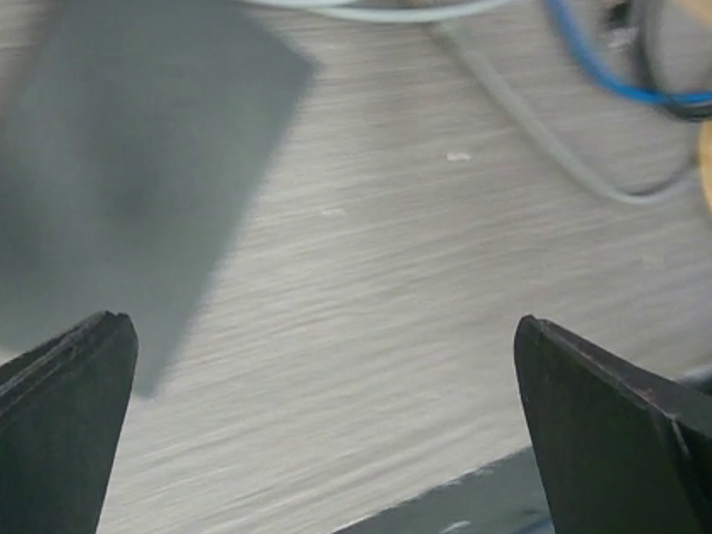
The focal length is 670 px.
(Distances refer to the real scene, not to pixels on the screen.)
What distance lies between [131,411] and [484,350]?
20.1cm

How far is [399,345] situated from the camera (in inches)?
14.15

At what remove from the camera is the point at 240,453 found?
0.32 meters

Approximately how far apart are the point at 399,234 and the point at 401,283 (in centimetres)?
2.6

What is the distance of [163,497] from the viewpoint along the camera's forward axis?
0.31 metres

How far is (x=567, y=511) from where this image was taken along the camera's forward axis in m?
0.12

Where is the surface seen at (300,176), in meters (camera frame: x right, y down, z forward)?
(-0.026, -0.043, 0.312)

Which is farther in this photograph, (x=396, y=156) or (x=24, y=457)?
(x=396, y=156)

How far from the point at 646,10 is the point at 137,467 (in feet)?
1.28

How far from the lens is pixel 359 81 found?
319 millimetres

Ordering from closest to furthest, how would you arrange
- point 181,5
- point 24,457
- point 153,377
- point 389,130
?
point 24,457 < point 181,5 < point 153,377 < point 389,130

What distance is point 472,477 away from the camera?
404 millimetres

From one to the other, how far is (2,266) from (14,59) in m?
0.08

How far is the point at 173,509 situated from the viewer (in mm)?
310

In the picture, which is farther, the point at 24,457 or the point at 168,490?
the point at 168,490

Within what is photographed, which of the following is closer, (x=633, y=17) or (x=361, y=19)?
(x=361, y=19)

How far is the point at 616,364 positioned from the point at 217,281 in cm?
21.7

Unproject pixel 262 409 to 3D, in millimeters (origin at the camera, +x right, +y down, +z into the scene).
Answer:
(-45, 69, 324)

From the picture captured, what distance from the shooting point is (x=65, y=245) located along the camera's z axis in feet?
0.79

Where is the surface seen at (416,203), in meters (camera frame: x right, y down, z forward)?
(0.032, -0.033, 0.348)

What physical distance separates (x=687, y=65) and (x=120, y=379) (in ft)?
1.42

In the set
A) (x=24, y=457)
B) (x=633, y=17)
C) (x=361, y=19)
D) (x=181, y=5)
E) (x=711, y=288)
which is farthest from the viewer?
(x=711, y=288)

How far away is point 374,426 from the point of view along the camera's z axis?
1.182 feet
